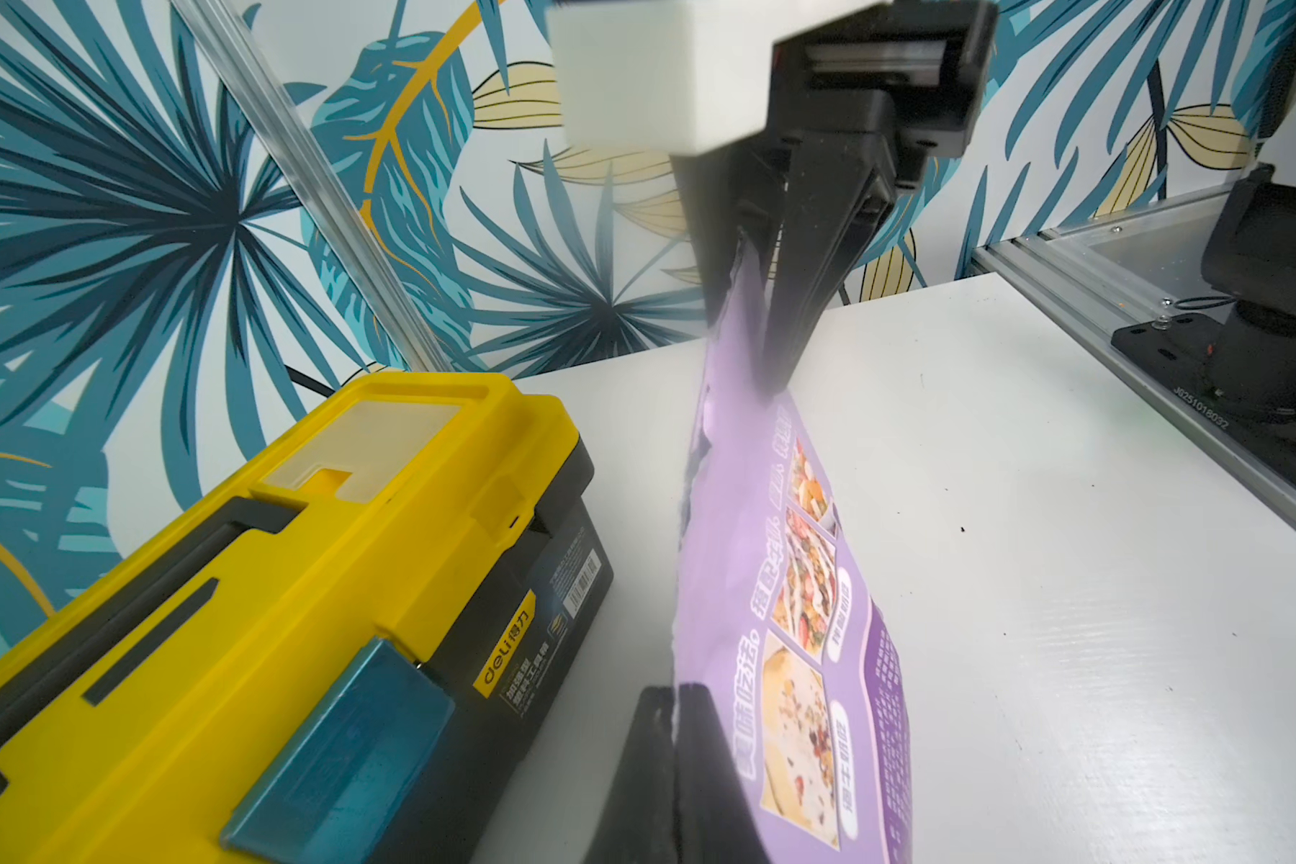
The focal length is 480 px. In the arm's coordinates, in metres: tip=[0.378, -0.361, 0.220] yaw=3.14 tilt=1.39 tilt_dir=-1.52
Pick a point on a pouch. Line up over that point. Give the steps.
Pouch: pixel (798, 599)
Spot straight below the gripper: below the image
Offset right in the image ≈ 0.029 m
Offset up in the image ≈ 0.044 m
Image right, in the arm's axes = (cos(yaw), sin(yaw)) = (cos(3.14), sin(3.14)) = (-1.000, 0.002)
Image up, in the arm's axes = (-sin(yaw), cos(yaw)) = (-0.002, -1.000)
Move = offset right × image right + offset up × image up = 0.029 × (-1.000, 0.002) + 0.044 × (-0.002, -1.000) = (-0.029, -0.044) m
Goal = tip + move = (0.378, -0.361) + (-0.029, -0.044) = (0.349, -0.405) m
Distance to move = √((-0.029)² + (-0.044)²) = 0.053 m
Lined up before moving (within 0.02 m)? 0.053 ≥ 0.02, so no
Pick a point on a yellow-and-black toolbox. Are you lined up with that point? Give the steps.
Yellow-and-black toolbox: pixel (281, 583)
Spot straight below the gripper: below the image
Offset right in the image ≈ -0.170 m
Offset up in the image ≈ 0.075 m
Image right, in the arm's axes = (cos(yaw), sin(yaw)) = (cos(3.14), sin(3.14)) = (-1.000, 0.002)
Image up, in the arm's axes = (-sin(yaw), cos(yaw)) = (-0.002, -1.000)
Move = offset right × image right + offset up × image up = -0.170 × (-1.000, 0.002) + 0.075 × (-0.002, -1.000) = (0.170, -0.075) m
Goal = tip + move = (0.378, -0.361) + (0.170, -0.075) = (0.548, -0.436) m
Distance to move = √(0.170² + (-0.075)²) = 0.186 m
Lined up (within 0.02 m)? 0.186 ≥ 0.02, so no
